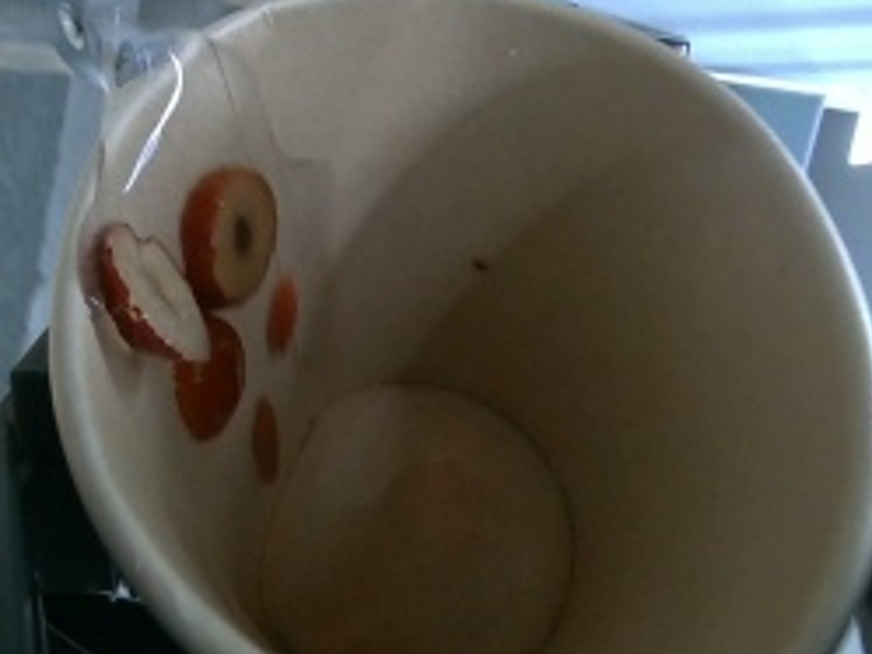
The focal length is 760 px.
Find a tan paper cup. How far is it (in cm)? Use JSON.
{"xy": [558, 470], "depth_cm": 14.4}
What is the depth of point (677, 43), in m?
1.654
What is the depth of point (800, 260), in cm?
7.7
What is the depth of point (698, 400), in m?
0.091
